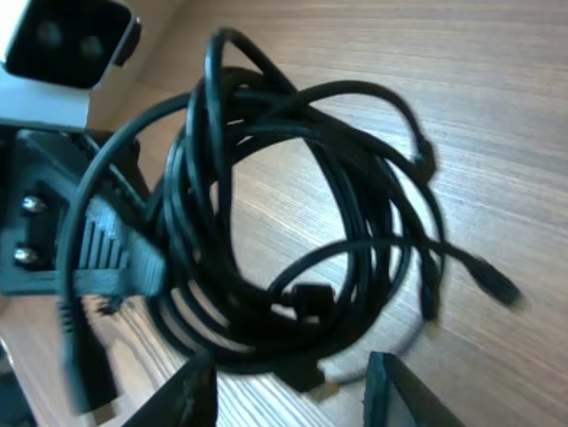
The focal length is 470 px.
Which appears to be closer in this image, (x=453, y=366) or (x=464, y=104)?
(x=453, y=366)

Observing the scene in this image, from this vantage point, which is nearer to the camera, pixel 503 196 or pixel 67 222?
pixel 67 222

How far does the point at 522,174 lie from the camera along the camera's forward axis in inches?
15.19

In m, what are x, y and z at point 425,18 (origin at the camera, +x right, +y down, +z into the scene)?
(0.157, -0.216, 0.509)

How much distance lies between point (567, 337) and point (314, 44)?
445 millimetres

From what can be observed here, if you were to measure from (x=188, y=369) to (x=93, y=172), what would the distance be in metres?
0.106

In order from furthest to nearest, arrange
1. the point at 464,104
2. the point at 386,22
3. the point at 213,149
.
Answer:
the point at 386,22, the point at 464,104, the point at 213,149

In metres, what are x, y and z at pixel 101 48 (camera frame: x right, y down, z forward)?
(-0.075, -0.068, 0.192)

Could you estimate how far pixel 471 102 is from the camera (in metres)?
0.438

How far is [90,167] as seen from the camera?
0.551 feet

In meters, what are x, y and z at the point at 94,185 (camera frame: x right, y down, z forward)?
(-0.067, -0.010, 0.167)

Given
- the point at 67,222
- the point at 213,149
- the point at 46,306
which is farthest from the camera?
the point at 46,306

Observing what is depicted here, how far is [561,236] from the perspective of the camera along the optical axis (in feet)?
1.153

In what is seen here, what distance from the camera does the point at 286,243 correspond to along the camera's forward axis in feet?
1.682

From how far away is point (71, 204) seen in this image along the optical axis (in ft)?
0.556

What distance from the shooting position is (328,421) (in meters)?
0.413

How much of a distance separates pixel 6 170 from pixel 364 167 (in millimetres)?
135

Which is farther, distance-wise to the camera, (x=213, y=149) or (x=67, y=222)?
(x=67, y=222)

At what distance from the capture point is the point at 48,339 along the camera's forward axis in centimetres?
73.0

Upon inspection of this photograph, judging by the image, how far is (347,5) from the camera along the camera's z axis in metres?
0.593

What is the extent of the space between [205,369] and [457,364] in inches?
13.03

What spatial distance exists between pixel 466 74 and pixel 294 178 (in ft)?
0.697

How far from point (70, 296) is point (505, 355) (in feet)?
1.020
